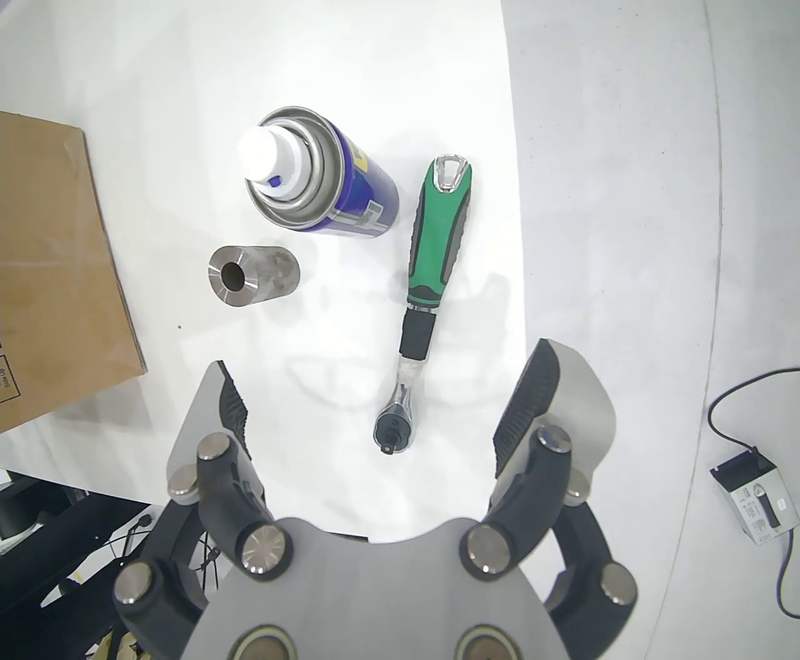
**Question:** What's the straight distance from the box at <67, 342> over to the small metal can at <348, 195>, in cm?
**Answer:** ~28.8 centimetres

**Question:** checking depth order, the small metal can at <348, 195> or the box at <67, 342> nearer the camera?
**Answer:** the small metal can

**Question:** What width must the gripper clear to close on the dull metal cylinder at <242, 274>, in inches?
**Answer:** ~1.4 inches

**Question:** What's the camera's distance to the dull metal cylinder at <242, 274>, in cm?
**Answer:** ~20.4 centimetres

